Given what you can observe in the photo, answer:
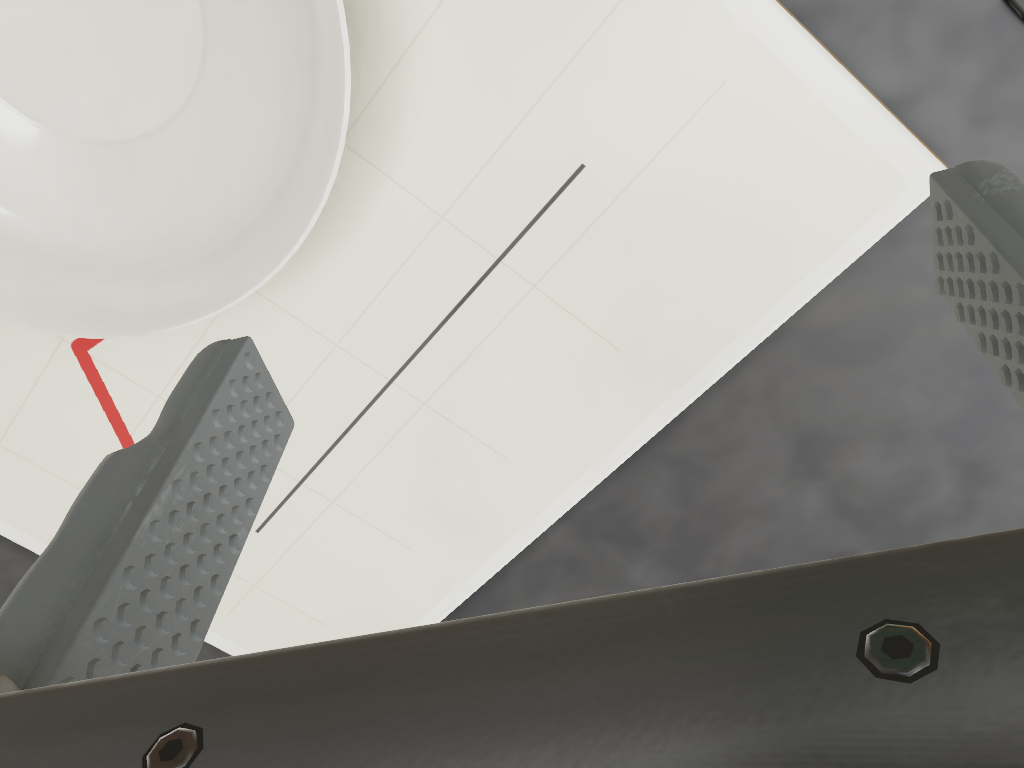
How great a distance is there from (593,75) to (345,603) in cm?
36.4

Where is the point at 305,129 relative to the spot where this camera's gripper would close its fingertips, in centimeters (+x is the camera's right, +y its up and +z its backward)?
(-9.9, 9.6, -23.7)

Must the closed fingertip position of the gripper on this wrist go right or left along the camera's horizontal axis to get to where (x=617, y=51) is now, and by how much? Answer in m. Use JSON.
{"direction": "right", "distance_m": 0.034}

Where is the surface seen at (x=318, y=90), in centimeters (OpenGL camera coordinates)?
(-7.9, 12.1, -37.6)

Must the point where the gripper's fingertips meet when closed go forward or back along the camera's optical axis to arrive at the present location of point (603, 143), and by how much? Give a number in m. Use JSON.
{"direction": "forward", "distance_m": 0.261}

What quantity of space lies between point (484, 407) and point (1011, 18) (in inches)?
11.91

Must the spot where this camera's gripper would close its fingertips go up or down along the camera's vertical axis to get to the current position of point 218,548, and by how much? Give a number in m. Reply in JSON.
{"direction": "down", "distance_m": 0.036}

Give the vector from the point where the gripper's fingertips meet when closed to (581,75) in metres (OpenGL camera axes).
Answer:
(0.019, 0.122, -0.245)

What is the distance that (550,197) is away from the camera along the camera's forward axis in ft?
1.406

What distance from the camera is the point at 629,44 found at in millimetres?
389

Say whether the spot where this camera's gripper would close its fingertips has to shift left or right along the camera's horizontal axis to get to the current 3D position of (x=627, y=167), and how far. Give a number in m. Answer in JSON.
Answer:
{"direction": "right", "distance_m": 0.042}

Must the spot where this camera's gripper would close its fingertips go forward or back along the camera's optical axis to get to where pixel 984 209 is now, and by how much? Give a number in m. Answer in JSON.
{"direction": "back", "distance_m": 0.030}

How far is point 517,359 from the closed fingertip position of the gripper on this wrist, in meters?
0.327

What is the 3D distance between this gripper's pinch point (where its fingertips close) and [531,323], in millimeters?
315

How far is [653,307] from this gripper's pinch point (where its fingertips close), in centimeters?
31.2

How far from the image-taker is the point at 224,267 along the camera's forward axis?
41.0cm

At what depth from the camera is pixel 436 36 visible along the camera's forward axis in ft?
1.284

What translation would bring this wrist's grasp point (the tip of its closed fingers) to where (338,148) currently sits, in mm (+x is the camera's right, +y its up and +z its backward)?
(-79, 80, -206)

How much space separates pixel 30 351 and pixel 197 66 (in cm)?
19.7

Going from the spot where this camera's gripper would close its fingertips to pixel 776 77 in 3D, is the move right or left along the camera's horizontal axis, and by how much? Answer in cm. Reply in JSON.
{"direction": "right", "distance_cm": 10.3}
